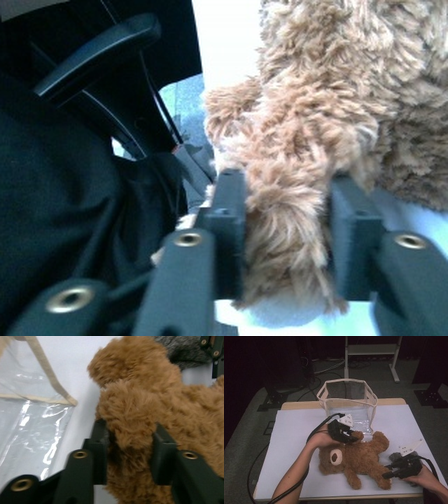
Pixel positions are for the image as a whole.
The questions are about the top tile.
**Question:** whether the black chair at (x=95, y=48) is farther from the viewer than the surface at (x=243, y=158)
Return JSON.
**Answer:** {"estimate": true}

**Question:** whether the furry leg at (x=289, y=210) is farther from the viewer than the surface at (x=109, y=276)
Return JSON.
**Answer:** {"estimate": false}

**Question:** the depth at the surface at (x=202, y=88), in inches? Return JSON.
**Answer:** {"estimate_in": 66.4}

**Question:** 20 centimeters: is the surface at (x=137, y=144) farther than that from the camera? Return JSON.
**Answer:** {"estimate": true}

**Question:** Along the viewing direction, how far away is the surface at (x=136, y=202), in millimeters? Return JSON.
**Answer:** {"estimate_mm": 324}

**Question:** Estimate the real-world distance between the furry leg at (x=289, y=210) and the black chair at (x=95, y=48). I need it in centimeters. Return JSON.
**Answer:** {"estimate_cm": 45.3}

